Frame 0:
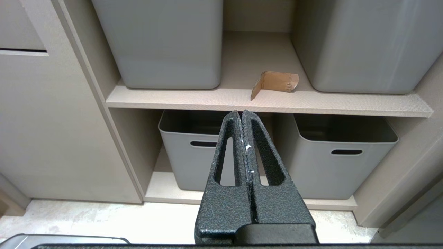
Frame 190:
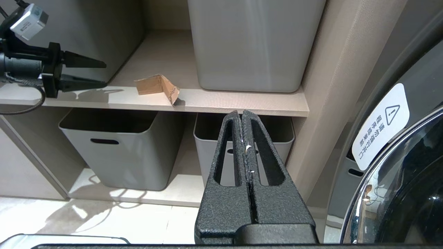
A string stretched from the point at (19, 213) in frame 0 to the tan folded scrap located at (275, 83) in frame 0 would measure 94.3 centimetres.
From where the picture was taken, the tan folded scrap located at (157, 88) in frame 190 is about 52.3 centimetres away.
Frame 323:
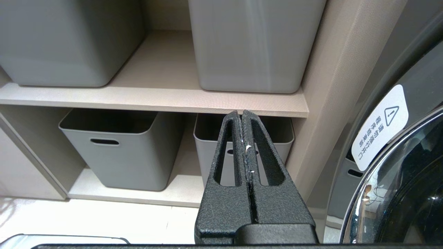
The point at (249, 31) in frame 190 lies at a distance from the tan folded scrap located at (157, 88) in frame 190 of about 24.5 centimetres.
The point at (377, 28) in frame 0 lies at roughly 41.5 centimetres from the camera.
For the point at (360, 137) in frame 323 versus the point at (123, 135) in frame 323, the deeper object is the point at (123, 135) in frame 323.
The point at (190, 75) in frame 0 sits 49.8 centimetres from the camera.
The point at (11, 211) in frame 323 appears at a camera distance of 76.8 centimetres.
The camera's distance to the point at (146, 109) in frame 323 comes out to 50.2 centimetres.
